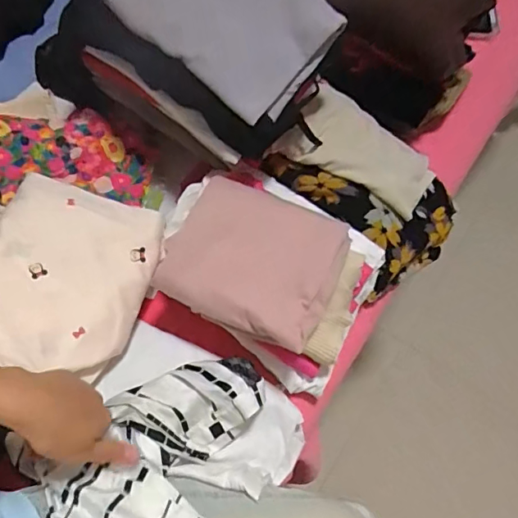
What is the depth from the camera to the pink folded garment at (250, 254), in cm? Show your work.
Edges: (168, 236), (330, 300)
Actual span parallel to the image plane ≈ 19.1 cm
Apparent span = √((330 - 168)² + (300 - 236)²) = 174 px
Focal length ≈ 500 px
Depth = focal length · actual span / apparent span = 500 · 19.1 / 174 = 54.9 cm
